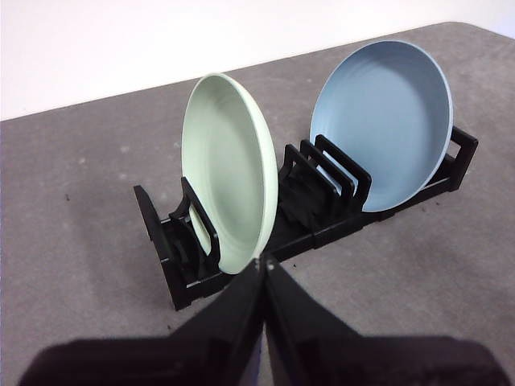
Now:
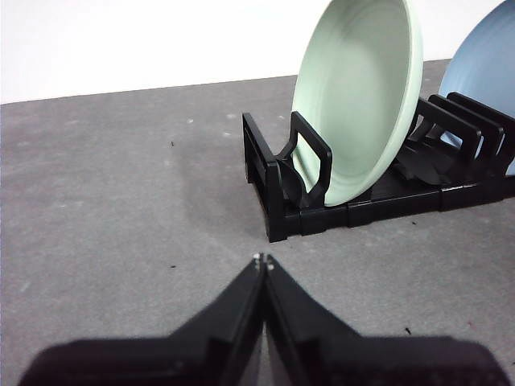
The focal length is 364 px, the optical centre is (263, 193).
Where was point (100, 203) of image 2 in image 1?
[4, 292]
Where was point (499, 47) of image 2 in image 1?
[354, 88]
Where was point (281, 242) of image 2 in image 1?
[186, 309]
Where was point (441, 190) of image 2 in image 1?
[313, 234]
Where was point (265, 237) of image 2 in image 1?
[171, 306]
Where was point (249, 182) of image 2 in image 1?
[151, 240]
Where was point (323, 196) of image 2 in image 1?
[217, 264]
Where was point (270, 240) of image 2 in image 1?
[177, 309]
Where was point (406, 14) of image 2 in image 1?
[258, 138]
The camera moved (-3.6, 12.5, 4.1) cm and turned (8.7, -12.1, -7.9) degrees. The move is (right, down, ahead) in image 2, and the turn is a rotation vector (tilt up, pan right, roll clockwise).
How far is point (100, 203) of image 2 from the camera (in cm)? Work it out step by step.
Match in image 1: (4, 292)
Lens distortion: small
Corrected for the turn = (4, 292) rotated by (-8.7, 12.1, 7.9) degrees = (84, 309)
Disparity in y = 309 - 203 = 106 px
Pixels from centre = 309 - 193 = 116 px
Depth = (focal length × move down - pixels from centre × move ahead) / disparity = (364 × 12.5 - 116 × 4.1) / 106 = (4550 - 475.6) / 106 = 4074.4 / 106 = 38.4 cm
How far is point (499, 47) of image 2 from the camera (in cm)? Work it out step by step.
Match in image 1: (354, 88)
Lens distortion: small
Corrected for the turn = (354, 88) rotated by (-8.7, 12.1, 7.9) degrees = (448, 159)
Disparity in y = 159 - 47 = 112 px
Pixels from centre = 159 - 193 = -34 px
Depth = (focal length × move down - pixels from centre × move ahead) / disparity = (364 × 12.5 - (-34) × 4.1) / 112 = (4550 - (-139.4)) / 112 = 4689.4 / 112 = 41.9 cm
